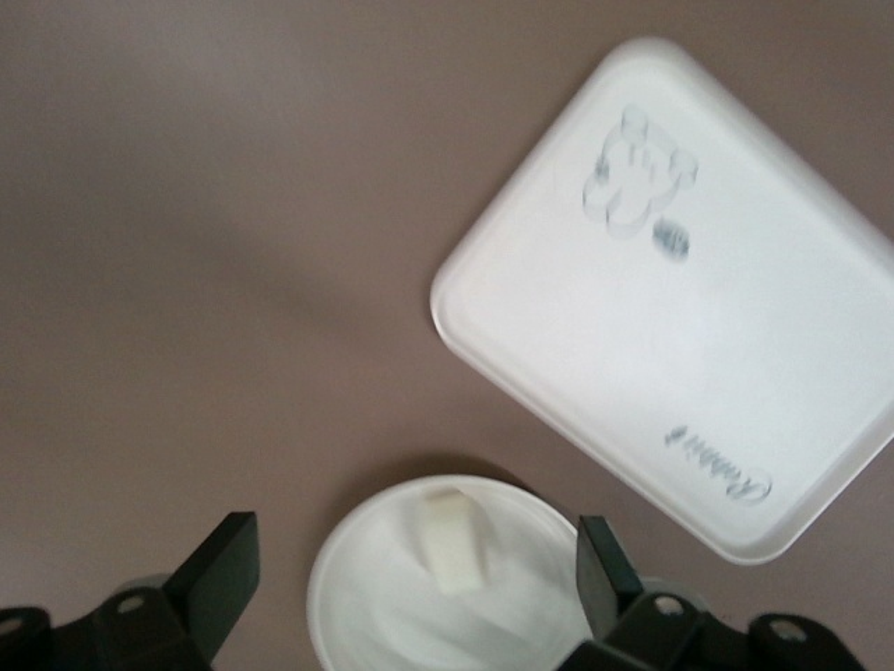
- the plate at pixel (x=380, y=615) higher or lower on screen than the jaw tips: lower
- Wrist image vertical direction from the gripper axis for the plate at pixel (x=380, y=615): down
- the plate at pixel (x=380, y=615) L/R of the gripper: left
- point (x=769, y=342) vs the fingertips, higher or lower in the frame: higher
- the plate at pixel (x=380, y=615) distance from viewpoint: 38.0 cm
